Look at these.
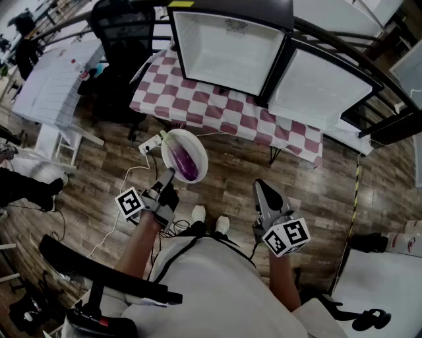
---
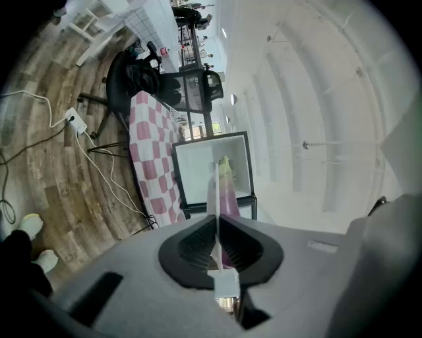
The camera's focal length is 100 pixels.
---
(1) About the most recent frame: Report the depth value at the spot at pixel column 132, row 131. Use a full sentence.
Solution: The spot at pixel column 132, row 131 has a depth from the camera of 37.9 centimetres.
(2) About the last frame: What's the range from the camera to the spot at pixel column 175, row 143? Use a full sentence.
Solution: The scene depth at the spot at pixel column 175, row 143 is 59.9 centimetres.
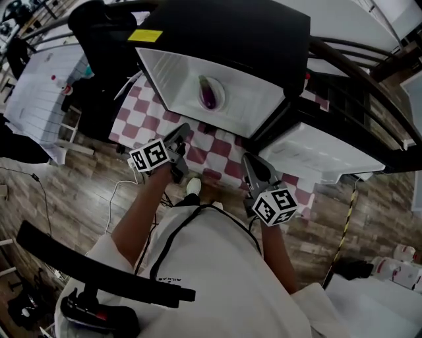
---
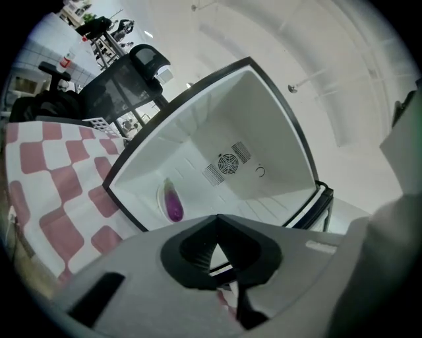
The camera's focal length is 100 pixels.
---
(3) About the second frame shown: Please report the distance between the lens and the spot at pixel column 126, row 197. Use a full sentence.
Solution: The spot at pixel column 126, row 197 is at a depth of 89.4 centimetres.
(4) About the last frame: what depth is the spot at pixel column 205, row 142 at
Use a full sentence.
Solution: The spot at pixel column 205, row 142 appears at a camera distance of 38.2 centimetres.
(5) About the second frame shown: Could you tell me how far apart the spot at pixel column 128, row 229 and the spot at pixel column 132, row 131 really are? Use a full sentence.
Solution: The real-world distance between the spot at pixel column 128, row 229 and the spot at pixel column 132, row 131 is approximately 109.5 centimetres.
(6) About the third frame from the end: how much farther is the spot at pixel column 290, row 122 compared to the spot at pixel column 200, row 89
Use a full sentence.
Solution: Along the optical axis, the spot at pixel column 290, row 122 lies beyond the spot at pixel column 200, row 89 by 183.7 centimetres.
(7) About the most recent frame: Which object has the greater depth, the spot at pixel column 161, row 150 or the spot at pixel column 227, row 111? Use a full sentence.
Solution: Of the spot at pixel column 161, row 150 and the spot at pixel column 227, row 111, the more remote from the camera is the spot at pixel column 227, row 111.
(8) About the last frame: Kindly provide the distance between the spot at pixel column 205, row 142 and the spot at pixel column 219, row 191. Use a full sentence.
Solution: The spot at pixel column 205, row 142 and the spot at pixel column 219, row 191 sit about 21.2 centimetres from each other.
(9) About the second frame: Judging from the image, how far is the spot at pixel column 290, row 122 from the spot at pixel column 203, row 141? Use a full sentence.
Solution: The distance separating the spot at pixel column 290, row 122 and the spot at pixel column 203, row 141 is roughly 364.7 centimetres.
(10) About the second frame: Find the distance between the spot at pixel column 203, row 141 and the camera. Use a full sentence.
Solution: The range from the camera to the spot at pixel column 203, row 141 is 59.3 centimetres.
